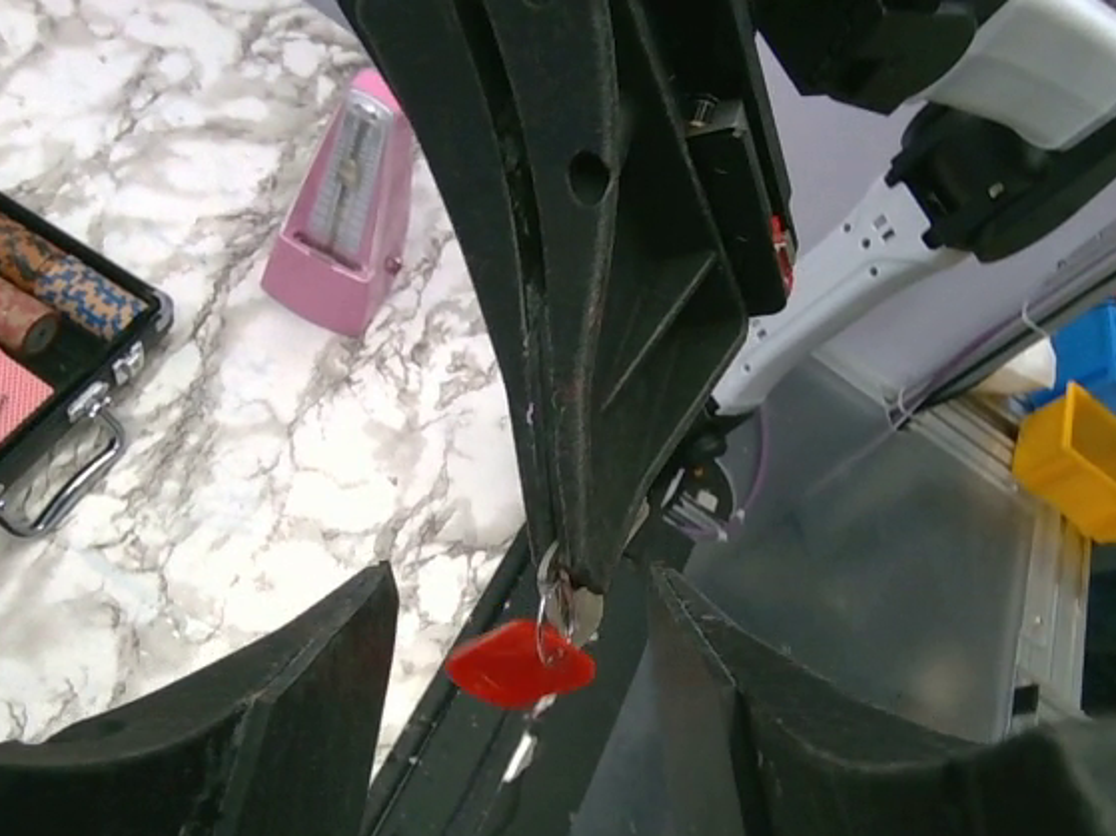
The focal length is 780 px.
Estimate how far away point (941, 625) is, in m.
0.798
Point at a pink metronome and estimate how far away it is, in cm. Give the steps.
Position in the image: (334, 264)
Edges: (306, 179), (406, 225)
Size in pixels = √((406 − 306)² + (225 − 179)²) = 110 px
True size ≈ 8.9 cm
Distance = focal length × true size / size in pixels = 780 × 8.9 / 110 = 63.1 cm
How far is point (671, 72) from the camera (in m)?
0.152
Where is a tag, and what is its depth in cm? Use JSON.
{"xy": [498, 667], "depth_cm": 16.8}
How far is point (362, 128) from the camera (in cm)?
53.3
